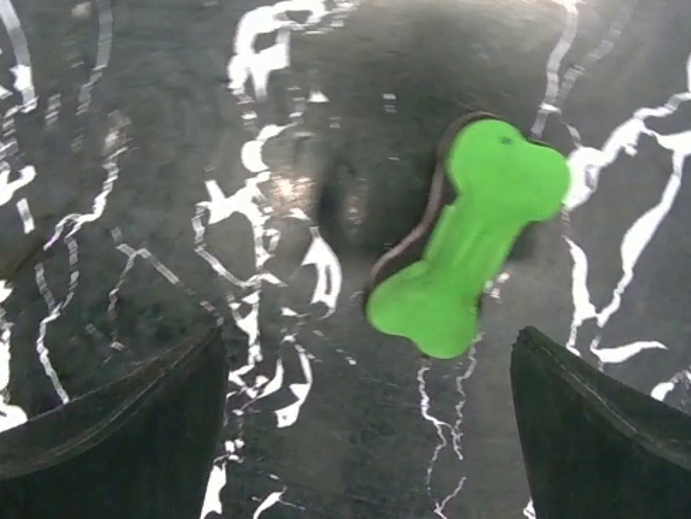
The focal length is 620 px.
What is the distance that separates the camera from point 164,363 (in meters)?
0.117

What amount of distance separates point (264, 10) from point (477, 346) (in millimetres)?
131

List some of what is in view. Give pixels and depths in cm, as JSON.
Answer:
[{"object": "green bone-shaped eraser", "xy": [469, 236], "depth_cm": 18.0}]

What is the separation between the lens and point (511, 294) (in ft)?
0.679

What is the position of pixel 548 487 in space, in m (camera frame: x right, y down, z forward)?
(0.038, 0.042, 0.111)

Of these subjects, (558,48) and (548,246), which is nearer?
(558,48)

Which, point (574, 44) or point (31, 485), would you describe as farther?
point (574, 44)

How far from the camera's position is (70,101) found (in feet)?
0.669

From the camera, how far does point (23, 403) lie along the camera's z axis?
0.251 meters

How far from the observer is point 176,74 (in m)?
0.196

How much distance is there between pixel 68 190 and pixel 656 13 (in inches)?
7.68

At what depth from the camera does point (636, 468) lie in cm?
7.3

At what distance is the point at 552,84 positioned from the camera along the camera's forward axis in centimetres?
18.1

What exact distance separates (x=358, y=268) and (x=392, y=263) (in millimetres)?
16

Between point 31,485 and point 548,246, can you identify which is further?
point 548,246

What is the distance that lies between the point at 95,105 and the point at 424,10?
4.31 inches

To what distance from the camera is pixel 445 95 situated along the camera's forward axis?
18.7cm

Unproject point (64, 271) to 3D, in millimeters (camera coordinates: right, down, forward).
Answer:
(-101, 4, 226)
